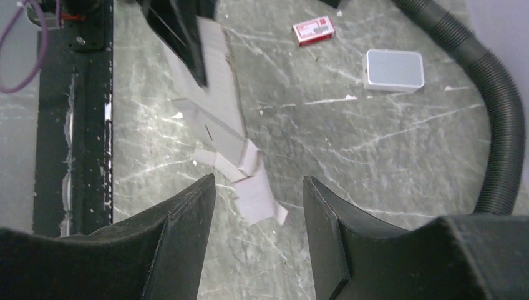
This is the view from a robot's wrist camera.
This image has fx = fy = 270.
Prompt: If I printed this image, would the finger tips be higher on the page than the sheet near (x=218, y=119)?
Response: No.

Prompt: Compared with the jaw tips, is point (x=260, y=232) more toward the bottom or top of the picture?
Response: Point (x=260, y=232) is nearer the bottom of the picture than the jaw tips.

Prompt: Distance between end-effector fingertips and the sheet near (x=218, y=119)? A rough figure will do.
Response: The separation between the fingertips and the sheet measures 16 centimetres.

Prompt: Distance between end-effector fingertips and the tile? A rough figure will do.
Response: The separation between the fingertips and the tile measures 44 centimetres.

